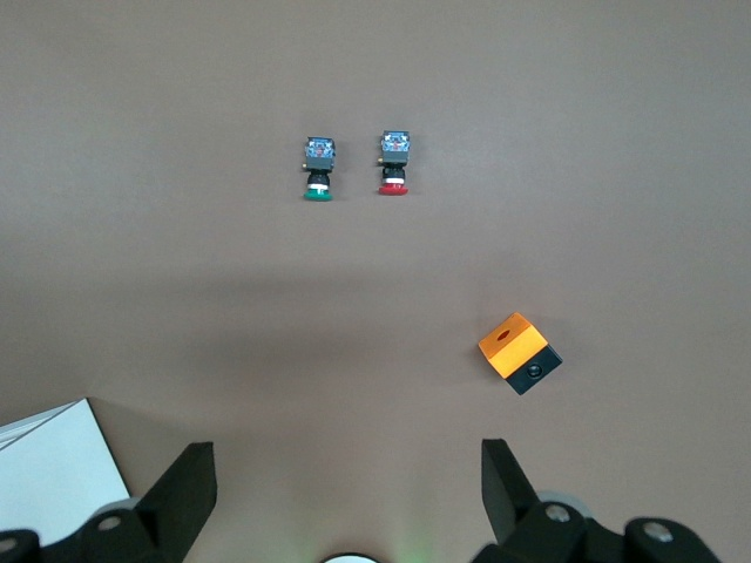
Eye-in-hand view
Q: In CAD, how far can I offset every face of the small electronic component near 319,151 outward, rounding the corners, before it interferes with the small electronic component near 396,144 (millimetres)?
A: 58
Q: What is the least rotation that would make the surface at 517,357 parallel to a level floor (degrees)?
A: 5
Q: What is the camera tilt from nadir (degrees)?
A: 10
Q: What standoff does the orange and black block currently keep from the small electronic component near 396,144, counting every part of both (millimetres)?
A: 219
